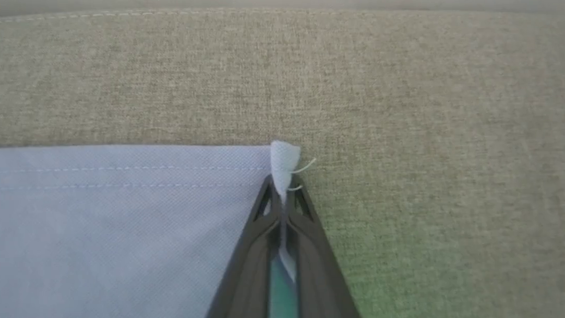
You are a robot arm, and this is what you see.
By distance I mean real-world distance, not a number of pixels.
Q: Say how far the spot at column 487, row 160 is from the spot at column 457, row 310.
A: It comes to 0.078 meters.
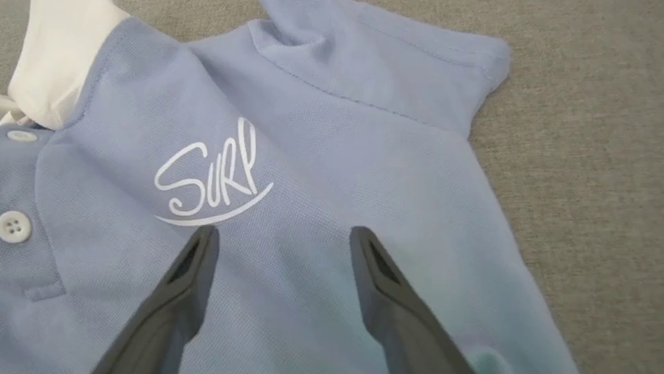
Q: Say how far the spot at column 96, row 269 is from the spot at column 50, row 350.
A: It comes to 0.038 meters.
